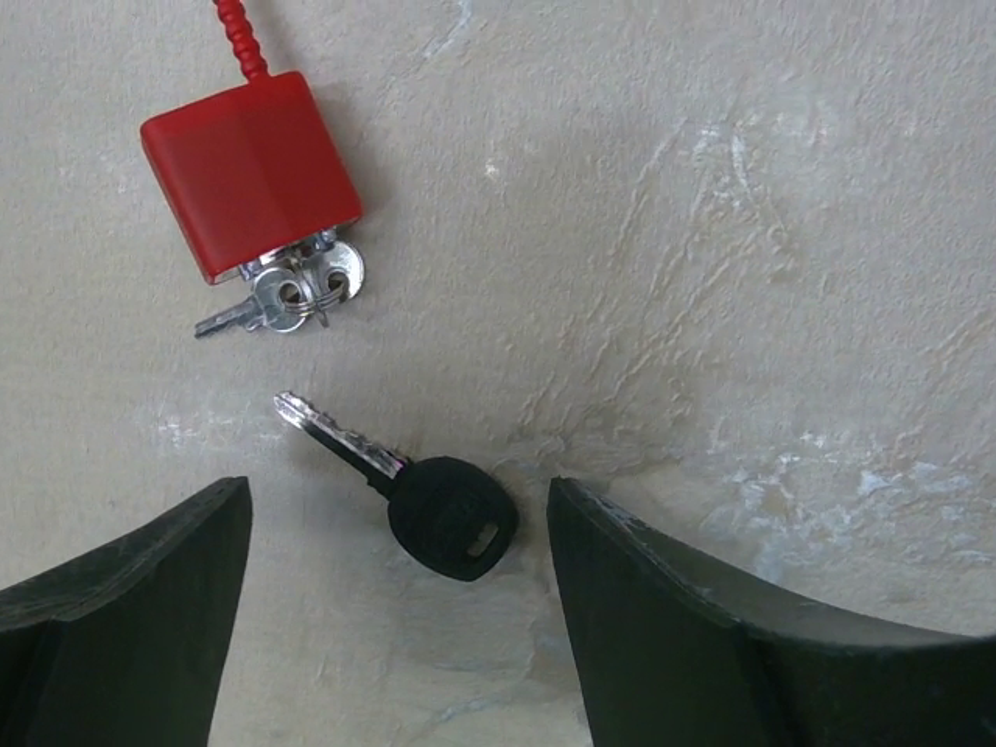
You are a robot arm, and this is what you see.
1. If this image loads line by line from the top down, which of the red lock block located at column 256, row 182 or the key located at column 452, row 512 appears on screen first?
the red lock block
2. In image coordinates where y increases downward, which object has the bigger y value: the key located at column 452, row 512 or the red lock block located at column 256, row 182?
the key
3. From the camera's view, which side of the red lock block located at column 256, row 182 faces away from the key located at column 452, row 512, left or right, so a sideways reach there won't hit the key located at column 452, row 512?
left
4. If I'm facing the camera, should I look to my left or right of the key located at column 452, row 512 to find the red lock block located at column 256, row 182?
right
